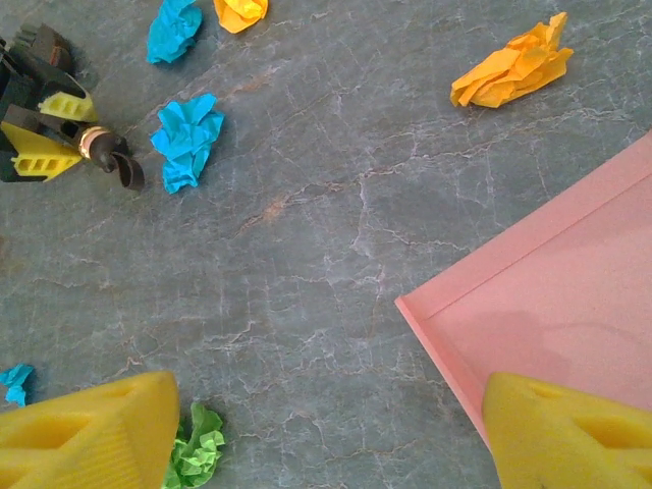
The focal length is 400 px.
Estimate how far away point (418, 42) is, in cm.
23.9
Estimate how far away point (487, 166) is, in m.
0.21
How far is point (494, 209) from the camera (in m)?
0.20
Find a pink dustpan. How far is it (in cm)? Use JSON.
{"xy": [548, 303], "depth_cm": 18.2}
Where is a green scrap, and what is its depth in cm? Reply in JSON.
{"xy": [194, 458], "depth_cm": 21.5}
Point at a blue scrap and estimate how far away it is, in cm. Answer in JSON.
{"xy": [186, 137], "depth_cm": 26.8}
